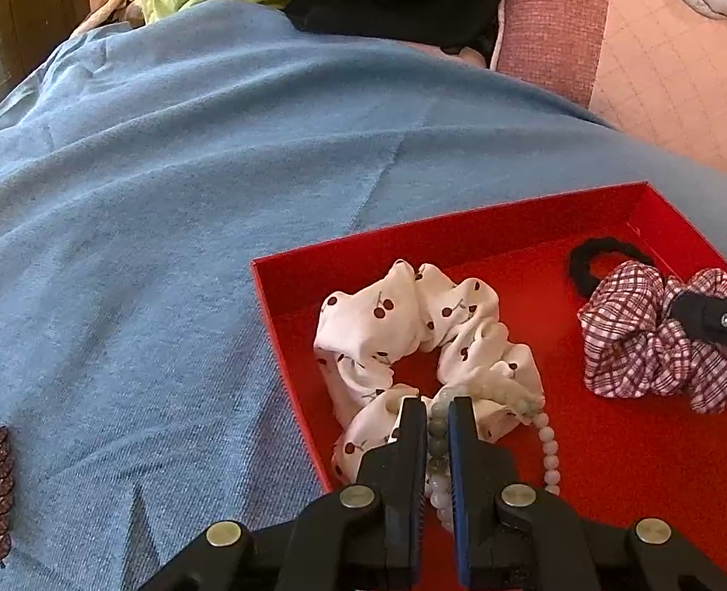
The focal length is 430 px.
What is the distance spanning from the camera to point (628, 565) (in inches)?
2.15

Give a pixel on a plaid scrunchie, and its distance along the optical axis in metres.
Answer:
(639, 342), 0.146 metres

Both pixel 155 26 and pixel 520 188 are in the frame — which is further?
pixel 155 26

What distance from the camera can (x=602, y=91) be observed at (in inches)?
14.34

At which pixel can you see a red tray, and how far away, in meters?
(688, 504), 0.129 meters

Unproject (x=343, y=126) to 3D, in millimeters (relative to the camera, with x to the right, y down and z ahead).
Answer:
(-17, -119, 291)

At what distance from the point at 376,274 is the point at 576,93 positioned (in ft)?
1.135

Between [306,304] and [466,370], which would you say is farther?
[306,304]

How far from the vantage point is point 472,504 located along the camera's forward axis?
7.5 centimetres

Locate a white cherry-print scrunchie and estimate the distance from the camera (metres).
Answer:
(414, 335), 0.148 metres

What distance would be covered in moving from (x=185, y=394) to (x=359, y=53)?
0.987 feet

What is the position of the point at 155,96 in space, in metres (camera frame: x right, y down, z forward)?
(-0.173, -0.156, 0.292)

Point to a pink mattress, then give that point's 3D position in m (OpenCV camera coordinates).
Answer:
(723, 68), at (0.371, -0.252, 0.294)

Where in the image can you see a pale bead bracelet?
[548, 455]

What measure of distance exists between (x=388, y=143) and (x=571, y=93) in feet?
0.813

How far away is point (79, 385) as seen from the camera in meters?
0.163

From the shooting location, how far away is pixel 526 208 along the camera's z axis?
0.663 ft

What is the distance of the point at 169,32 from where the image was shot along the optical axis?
0.360 m

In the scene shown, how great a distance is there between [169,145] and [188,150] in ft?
0.058

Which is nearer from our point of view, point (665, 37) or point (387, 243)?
point (387, 243)

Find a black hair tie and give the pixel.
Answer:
(590, 258)

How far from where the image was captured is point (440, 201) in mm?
252

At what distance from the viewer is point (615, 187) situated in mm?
215
